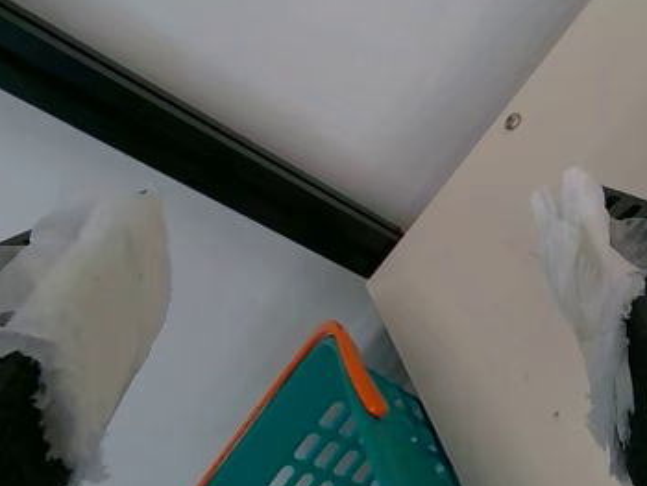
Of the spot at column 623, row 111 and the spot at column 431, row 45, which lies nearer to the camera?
spot at column 623, row 111
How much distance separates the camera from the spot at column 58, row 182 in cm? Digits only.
53.4
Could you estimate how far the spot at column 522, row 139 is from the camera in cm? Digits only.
49.3
